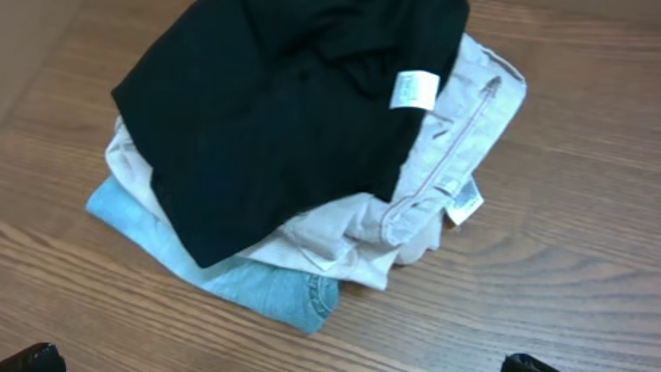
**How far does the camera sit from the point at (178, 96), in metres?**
Seen from the camera, the point at (178, 96) lies at a depth of 0.331 m.

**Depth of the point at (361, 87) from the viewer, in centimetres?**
From the lens, the point at (361, 87) is about 35.4 cm away.

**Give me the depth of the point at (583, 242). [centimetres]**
In camera coordinates, the point at (583, 242) has a depth of 37.8 cm.

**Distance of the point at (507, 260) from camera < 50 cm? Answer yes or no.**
Yes

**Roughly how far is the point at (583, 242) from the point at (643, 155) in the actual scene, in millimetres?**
In the real scene, the point at (583, 242) and the point at (643, 155) are separated by 101 mm, point to point.

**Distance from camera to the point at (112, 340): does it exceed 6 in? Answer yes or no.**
Yes

